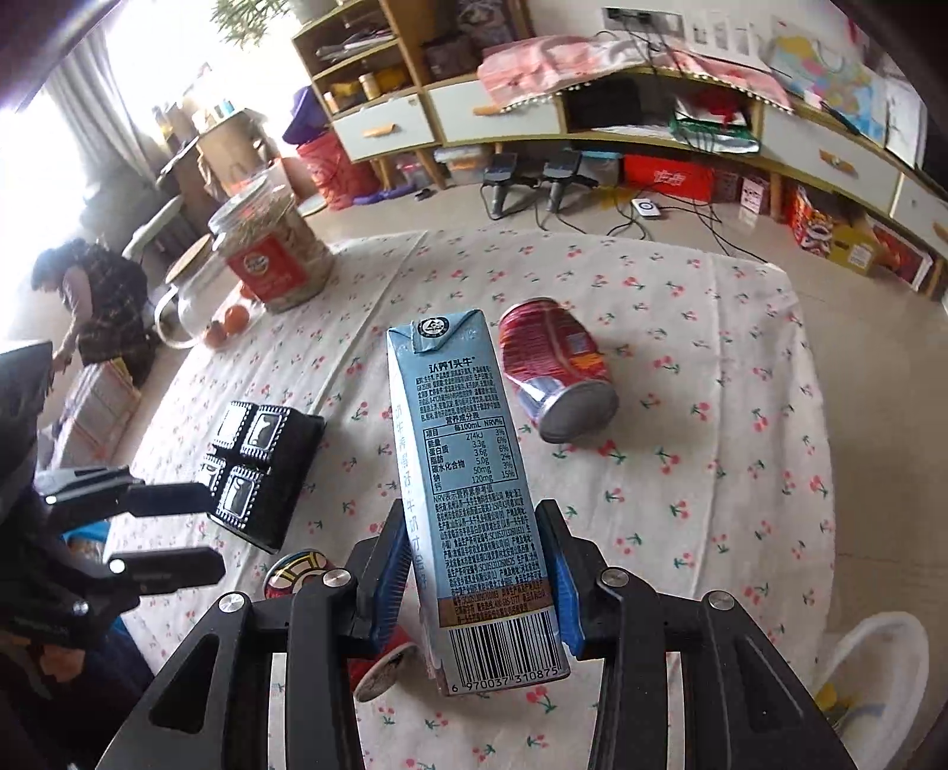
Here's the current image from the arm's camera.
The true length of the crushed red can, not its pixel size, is 92mm.
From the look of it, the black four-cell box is 233mm from the camera.
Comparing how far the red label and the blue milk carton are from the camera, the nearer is the blue milk carton.
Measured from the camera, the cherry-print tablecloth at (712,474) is 183mm away.
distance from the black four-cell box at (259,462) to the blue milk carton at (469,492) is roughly 212mm
